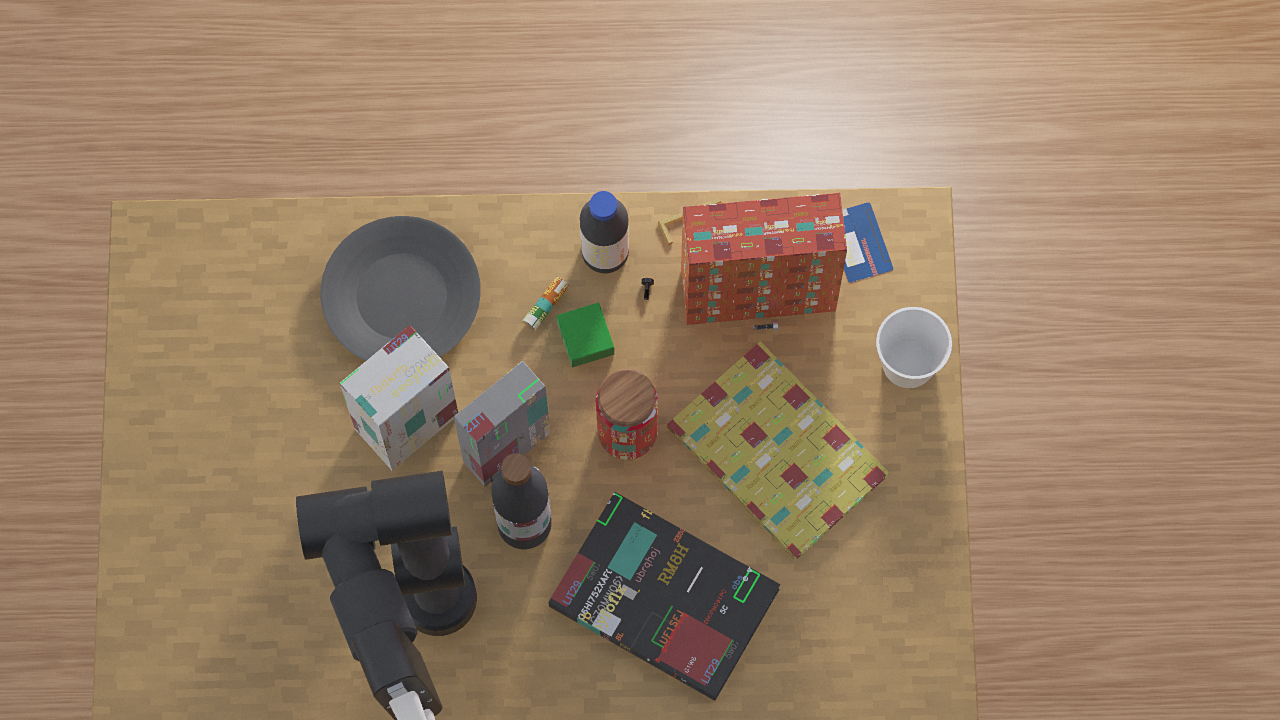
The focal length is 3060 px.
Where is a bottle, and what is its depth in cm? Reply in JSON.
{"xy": [604, 233], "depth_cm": 334.9}
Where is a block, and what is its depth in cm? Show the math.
Pixel: (585, 334)
Opposite edges: (577, 309), (594, 360)
Size in the image = √((594 − 577)² + (360 − 309)²) = 54 px
Physical size ≈ 6.2 cm
Depth = focal length × physical size ÷ size in the image = 3060 × 6.2 ÷ 54 = 351.3 cm
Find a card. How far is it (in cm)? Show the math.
Pixel: (864, 244)
Opposite edges: (850, 207), (870, 276)
Size in the image = √((870 − 850)² + (276 − 207)²) = 72 px
Physical size ≈ 8.4 cm
Depth = focal length × physical size ÷ size in the image = 3060 × 8.4 ÷ 72 = 357.0 cm
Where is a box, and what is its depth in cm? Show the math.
Pixel: (762, 258)
Opposite edges: (681, 266), (846, 251)
Size in the image = √((846 − 681)² + (266 − 251)²) = 166 px
Physical size ≈ 17.5 cm
Depth = focal length × physical size ÷ size in the image = 3060 × 17.5 ÷ 166 = 322.6 cm
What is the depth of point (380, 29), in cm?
442.0
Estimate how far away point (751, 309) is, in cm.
341.0
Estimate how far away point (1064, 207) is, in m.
4.335
